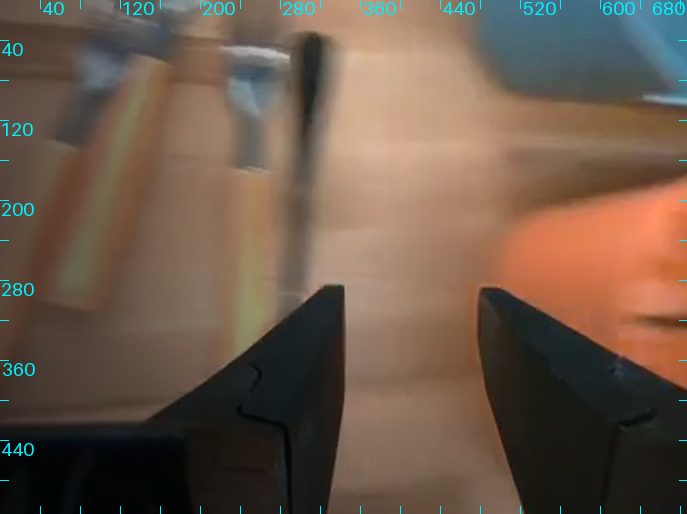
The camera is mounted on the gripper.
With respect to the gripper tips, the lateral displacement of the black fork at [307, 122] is 3.6 cm to the left.
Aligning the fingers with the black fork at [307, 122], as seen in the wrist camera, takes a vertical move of 0.7 cm up.
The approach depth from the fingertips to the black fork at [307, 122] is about 16.1 cm.
